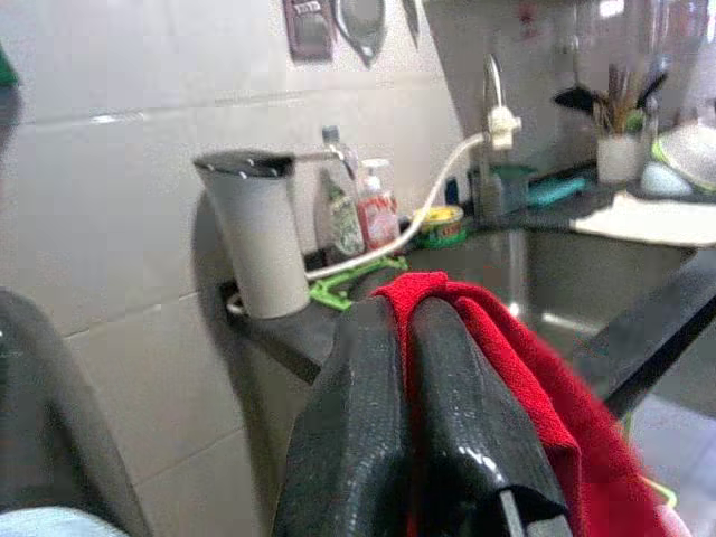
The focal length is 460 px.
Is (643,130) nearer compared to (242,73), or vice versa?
(242,73)

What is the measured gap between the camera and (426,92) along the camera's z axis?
3.157ft

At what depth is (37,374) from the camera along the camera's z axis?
284mm

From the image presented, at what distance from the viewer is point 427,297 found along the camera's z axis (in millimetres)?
95

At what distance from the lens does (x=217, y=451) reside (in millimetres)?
821

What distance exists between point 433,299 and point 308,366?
0.507 m

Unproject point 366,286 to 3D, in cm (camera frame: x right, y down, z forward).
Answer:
(1.1, 2.6, 75.4)

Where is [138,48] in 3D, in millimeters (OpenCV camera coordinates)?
(-312, -314, 633)

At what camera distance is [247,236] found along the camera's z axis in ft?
2.164

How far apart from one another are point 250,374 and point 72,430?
563mm

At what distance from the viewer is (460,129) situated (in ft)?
3.410

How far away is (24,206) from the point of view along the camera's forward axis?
1.922 feet

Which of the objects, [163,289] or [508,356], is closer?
[508,356]

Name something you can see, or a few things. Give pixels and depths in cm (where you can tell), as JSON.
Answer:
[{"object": "grey bin", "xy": [264, 236], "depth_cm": 66.2}, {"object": "steel sink", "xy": [558, 280]}]

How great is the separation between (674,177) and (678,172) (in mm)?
12

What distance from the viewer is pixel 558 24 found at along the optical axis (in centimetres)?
116.7

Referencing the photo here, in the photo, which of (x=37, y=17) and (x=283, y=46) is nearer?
(x=37, y=17)

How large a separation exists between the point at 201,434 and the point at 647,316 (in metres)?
0.714
